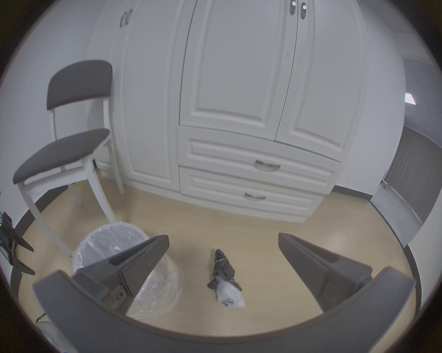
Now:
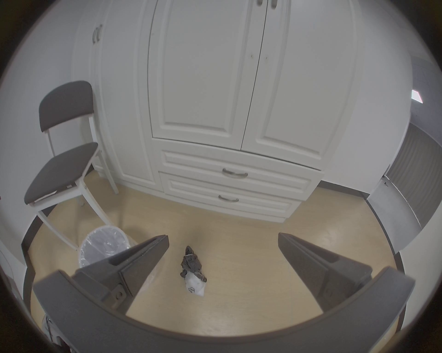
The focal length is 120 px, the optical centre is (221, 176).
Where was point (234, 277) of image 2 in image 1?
[269, 282]
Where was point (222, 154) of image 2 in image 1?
[257, 144]
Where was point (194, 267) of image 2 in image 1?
[229, 273]
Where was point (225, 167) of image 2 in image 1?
[259, 159]
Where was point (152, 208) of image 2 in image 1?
[165, 210]
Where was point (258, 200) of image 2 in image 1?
[285, 197]
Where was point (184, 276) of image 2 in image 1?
[214, 287]
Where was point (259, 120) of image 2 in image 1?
[292, 112]
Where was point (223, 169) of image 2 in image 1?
[256, 161]
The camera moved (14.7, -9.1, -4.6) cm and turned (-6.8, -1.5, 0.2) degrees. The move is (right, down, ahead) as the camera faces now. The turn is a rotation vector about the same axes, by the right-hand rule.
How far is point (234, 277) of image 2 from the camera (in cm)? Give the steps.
Match in image 1: (269, 282)
Lens distortion: too large to triangulate
Depth ≈ 45.4 cm
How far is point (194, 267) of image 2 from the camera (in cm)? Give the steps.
Match in image 1: (229, 273)
Lens distortion: too large to triangulate
Depth ≈ 41.3 cm
